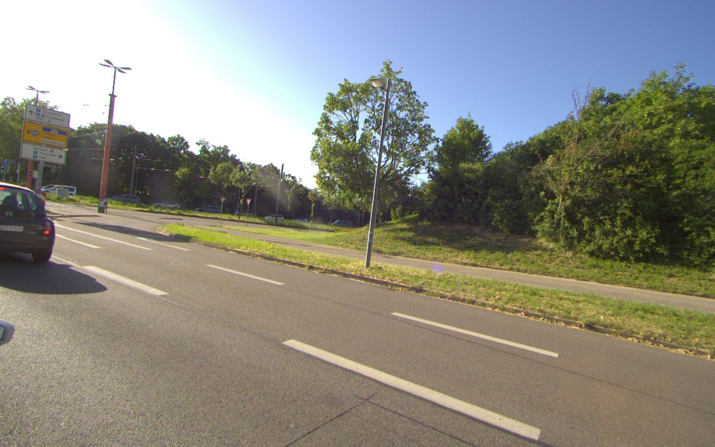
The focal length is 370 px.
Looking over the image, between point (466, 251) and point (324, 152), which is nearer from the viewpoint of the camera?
point (466, 251)

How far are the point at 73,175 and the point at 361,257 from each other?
68.8 metres

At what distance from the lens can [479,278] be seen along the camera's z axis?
1162 centimetres

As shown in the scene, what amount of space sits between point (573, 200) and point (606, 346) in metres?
12.4

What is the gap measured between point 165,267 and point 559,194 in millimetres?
16844

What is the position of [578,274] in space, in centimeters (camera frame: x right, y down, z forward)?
(860, 154, 1441)

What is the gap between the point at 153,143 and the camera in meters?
70.3

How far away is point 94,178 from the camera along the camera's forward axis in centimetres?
6562

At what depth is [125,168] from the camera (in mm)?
64590

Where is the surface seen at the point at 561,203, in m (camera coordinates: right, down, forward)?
(9.70, -1.36, 17.63)

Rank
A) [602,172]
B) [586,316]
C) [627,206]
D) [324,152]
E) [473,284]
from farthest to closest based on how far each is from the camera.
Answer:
[324,152], [602,172], [627,206], [473,284], [586,316]

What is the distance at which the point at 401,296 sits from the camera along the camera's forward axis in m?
9.49

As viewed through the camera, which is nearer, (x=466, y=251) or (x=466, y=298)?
(x=466, y=298)

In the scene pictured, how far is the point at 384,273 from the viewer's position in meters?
11.7

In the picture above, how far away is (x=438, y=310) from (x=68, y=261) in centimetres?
846

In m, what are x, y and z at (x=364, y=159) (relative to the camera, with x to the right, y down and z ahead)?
(0.30, -4.37, 22.68)

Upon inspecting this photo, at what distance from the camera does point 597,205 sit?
55.8 ft

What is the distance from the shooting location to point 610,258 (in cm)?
1579

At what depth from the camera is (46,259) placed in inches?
307

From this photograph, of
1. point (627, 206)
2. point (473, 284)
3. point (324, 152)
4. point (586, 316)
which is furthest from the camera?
point (324, 152)

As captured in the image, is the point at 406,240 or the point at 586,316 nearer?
the point at 586,316

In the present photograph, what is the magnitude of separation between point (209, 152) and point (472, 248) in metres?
72.5

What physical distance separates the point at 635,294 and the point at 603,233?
534cm
